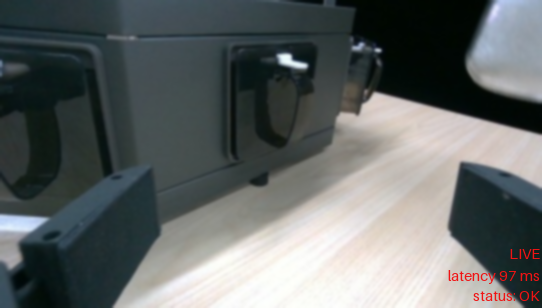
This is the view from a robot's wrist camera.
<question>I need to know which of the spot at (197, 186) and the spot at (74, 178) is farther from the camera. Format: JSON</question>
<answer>{"result": "spot at (197, 186)"}</answer>
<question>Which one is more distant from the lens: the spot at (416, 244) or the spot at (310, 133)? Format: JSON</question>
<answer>{"result": "spot at (310, 133)"}</answer>
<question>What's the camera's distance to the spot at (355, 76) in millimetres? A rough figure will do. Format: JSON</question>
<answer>{"result_mm": 311}</answer>
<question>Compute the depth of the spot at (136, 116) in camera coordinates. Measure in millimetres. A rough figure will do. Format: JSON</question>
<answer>{"result_mm": 155}</answer>
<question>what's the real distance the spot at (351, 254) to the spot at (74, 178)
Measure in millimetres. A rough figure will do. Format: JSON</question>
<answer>{"result_mm": 163}</answer>
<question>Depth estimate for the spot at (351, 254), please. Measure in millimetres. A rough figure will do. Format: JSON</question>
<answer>{"result_mm": 186}</answer>
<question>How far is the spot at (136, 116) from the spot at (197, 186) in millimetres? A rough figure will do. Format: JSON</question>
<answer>{"result_mm": 67}</answer>
